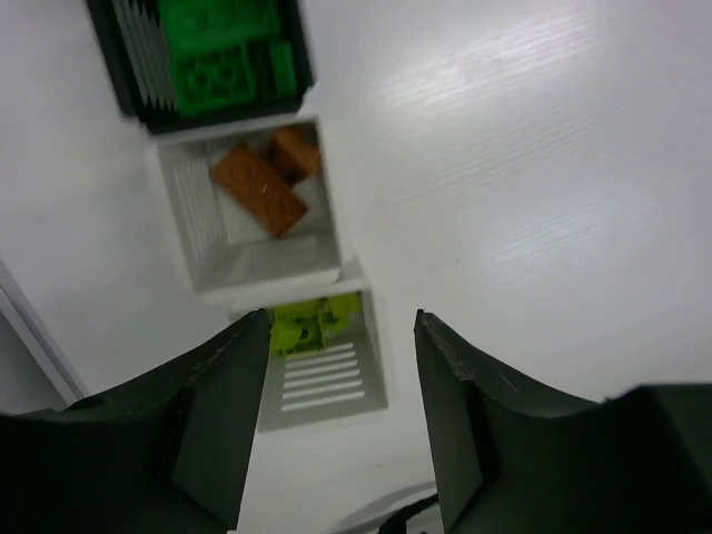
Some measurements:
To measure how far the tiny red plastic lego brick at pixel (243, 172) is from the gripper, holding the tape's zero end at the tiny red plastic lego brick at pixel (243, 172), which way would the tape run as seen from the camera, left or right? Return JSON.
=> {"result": "right"}
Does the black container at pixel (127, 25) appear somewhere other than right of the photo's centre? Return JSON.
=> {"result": "yes"}
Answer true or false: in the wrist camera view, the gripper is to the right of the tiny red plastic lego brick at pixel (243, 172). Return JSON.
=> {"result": "true"}
